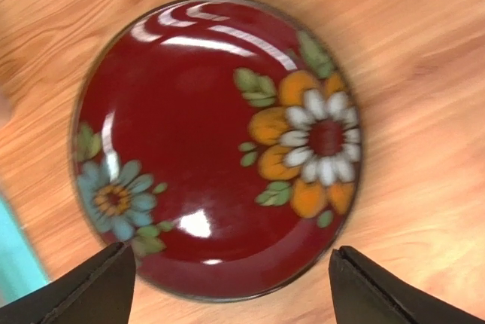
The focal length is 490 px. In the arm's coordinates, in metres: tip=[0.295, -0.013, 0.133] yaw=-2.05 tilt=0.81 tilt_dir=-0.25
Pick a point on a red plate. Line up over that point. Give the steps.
Red plate: at (213, 143)
Spot straight below the gripper: (280, 210)
Error right in the picture ≈ -0.036 m
Error up in the picture ≈ 0.035 m
Picture right, in the arm's axes = (cos(yaw), sin(yaw)) = (cos(-2.05), sin(-2.05)) = (-0.461, -0.887)
Picture up, in the arm's axes = (-sin(yaw), cos(yaw)) = (0.887, -0.461)
Move = error right × picture right + error up × picture up = -0.036 × (-0.461, -0.887) + 0.035 × (0.887, -0.461) = (0.048, 0.016) m
Target = tip + move = (0.295, -0.013) + (0.048, 0.016) = (0.343, 0.003) m
Distance to move = √(0.048² + 0.016²) = 0.051 m
Lined up already (within 0.02 m)? 0.051 ≥ 0.02, so no
